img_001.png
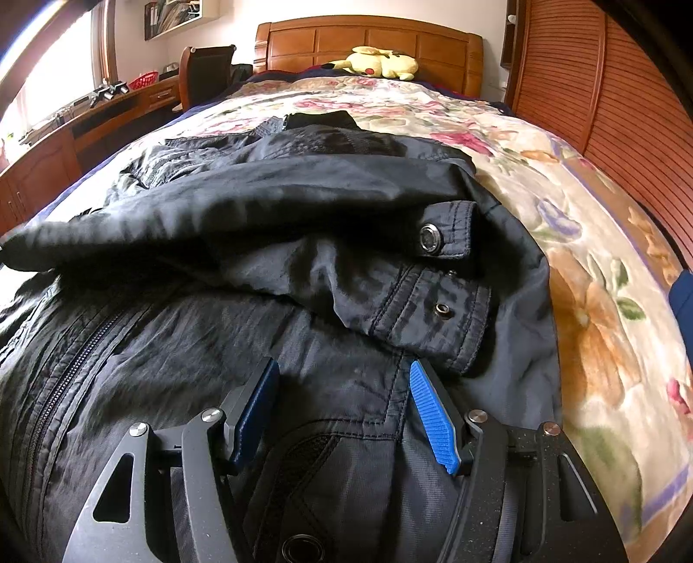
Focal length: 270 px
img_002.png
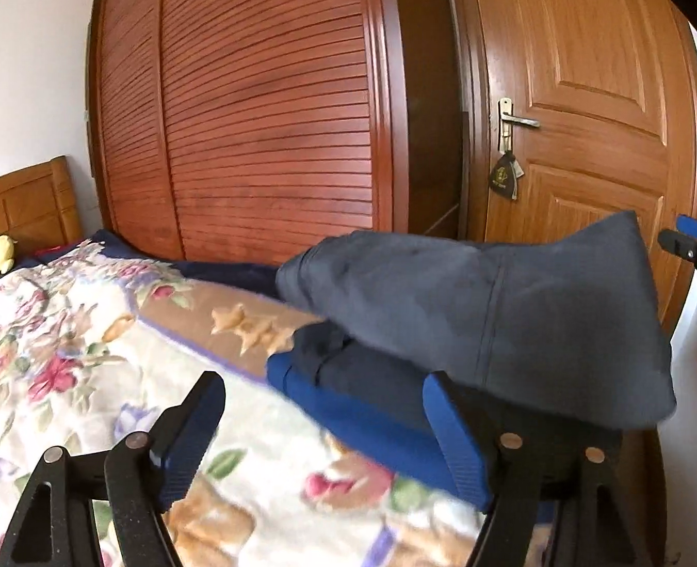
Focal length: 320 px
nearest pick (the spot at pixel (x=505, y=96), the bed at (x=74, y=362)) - The bed at (x=74, y=362).
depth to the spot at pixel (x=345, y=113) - 48.0 centimetres.
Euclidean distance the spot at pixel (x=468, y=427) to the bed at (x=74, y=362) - 63.1 centimetres.
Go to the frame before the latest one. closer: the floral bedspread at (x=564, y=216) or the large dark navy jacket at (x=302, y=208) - The large dark navy jacket.
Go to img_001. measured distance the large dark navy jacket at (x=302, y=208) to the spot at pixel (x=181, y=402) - 10.9 centimetres.
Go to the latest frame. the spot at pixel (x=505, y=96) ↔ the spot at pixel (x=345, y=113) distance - 57.9 centimetres.
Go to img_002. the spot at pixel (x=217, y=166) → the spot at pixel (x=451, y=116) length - 58.0 centimetres.
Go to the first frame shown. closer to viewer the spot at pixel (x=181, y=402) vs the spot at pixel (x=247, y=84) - The spot at pixel (x=181, y=402).
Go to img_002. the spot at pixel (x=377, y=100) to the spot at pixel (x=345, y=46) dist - 11.7 centimetres.
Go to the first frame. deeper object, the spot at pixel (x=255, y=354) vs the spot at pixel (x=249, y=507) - The spot at pixel (x=255, y=354).
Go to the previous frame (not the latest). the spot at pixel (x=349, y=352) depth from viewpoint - 11.7 centimetres.
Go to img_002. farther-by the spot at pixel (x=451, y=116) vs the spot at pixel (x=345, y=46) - 27.3 centimetres.
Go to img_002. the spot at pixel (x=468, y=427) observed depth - 7.5 centimetres.
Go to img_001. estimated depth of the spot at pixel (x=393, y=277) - 12.4 centimetres.
